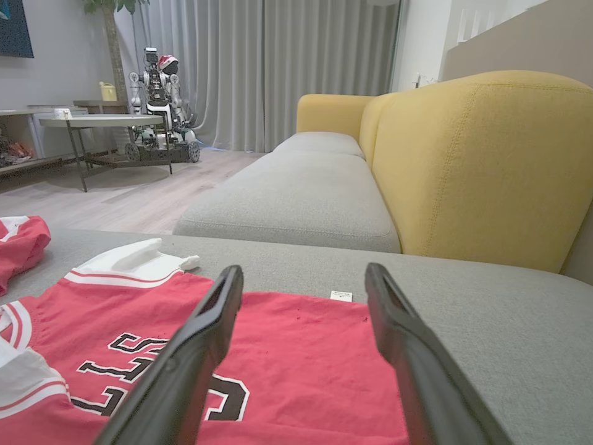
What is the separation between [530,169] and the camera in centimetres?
54.4

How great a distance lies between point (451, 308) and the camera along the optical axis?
14.05 inches

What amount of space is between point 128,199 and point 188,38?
2702 mm

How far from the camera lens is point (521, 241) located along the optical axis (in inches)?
23.32

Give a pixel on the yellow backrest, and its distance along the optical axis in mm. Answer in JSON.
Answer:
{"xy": [490, 167], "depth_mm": 555}

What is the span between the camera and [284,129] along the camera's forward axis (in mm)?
3888

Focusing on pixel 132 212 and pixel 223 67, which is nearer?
pixel 132 212

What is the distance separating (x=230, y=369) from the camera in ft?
0.834

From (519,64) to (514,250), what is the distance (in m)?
0.665

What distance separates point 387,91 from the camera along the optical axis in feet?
11.794

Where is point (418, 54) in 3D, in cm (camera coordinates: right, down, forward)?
(88.5, -121.9, 228.0)

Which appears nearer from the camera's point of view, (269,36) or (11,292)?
(11,292)

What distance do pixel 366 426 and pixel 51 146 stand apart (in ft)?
9.573

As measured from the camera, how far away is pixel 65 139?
2424 millimetres

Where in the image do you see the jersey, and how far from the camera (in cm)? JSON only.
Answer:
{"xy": [304, 346], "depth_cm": 28.3}

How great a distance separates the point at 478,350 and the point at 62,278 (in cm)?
48.3

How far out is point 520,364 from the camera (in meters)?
0.278

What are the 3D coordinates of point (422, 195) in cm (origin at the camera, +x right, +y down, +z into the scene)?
(26.7, -5.6, 64.8)

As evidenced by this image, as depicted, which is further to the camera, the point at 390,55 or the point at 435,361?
the point at 390,55
